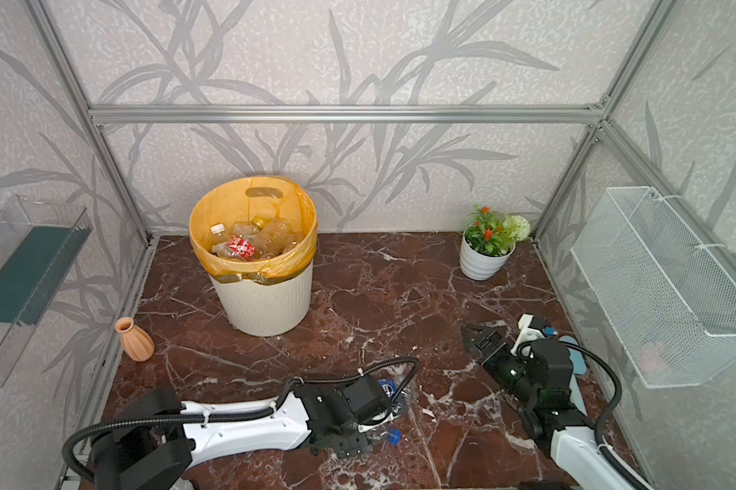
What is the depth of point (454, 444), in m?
0.849
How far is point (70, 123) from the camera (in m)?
0.923
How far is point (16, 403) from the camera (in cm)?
77.0
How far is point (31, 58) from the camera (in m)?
0.803
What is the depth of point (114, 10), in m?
0.808
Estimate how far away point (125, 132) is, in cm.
101.4
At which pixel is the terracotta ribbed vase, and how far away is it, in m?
(134, 341), 0.906 m
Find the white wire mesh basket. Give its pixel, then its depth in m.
(692, 330), 0.617 m
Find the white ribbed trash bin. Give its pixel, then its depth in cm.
(263, 308), 90.5 cm
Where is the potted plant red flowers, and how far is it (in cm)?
(490, 237), 101.6 cm
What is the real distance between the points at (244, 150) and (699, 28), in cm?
94.4
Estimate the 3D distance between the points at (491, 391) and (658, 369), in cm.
30.5
